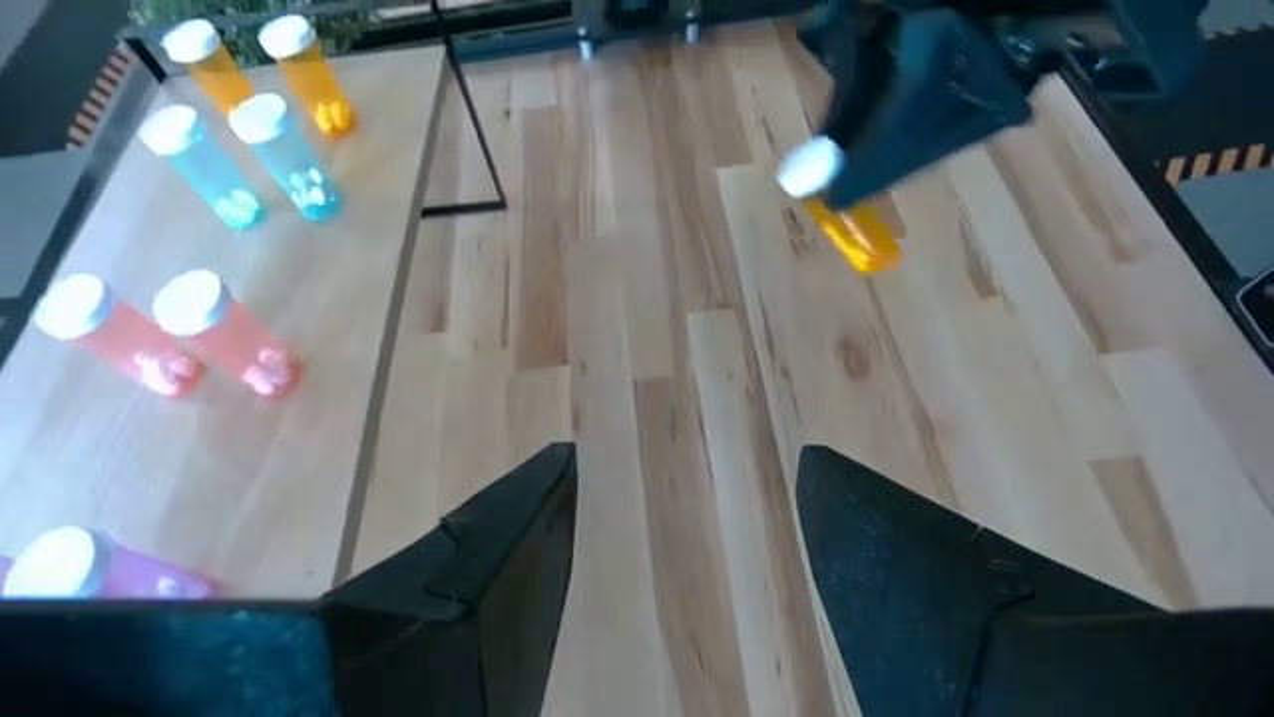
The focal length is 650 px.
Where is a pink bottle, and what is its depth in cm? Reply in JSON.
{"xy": [196, 309], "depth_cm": 24.4}
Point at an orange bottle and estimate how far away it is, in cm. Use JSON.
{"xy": [289, 38], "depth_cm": 34.0}
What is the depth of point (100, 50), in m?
2.330
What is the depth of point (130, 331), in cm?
26.8
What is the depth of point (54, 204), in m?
1.922
